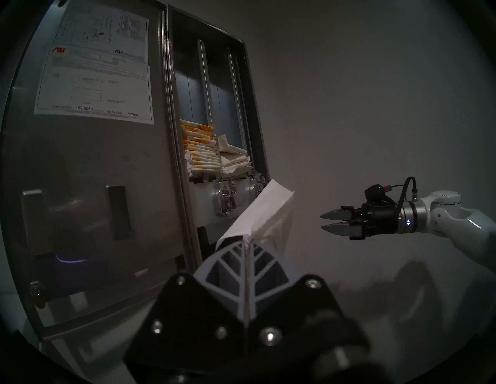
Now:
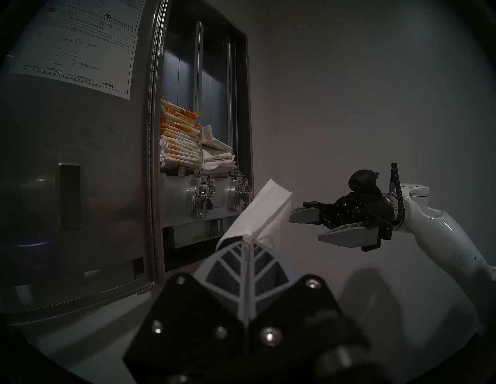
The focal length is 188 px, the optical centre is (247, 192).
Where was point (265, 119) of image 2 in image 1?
[273, 118]
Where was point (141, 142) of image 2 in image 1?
[169, 159]
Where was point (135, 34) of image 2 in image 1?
[146, 64]
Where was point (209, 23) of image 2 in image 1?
[208, 37]
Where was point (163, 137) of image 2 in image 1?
[187, 152]
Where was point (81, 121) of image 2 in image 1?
[118, 149]
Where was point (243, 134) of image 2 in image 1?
[254, 136]
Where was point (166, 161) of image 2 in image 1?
[192, 171]
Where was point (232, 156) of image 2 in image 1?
[247, 158]
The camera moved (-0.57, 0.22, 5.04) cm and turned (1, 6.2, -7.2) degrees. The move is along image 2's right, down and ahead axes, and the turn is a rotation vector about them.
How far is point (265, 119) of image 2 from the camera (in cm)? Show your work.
Match in image 1: (273, 118)
Lens distortion: small
Corrected for the turn = (273, 118) rotated by (-1, -6.2, 7.2) degrees = (261, 125)
Shift in y = 125 - 119 = 6 px, too small to triangulate
Depth by eye ~ 71.0 cm
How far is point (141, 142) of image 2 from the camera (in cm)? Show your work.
Match in image 1: (169, 159)
Lens distortion: too large to triangulate
Depth by eye ~ 30.4 cm
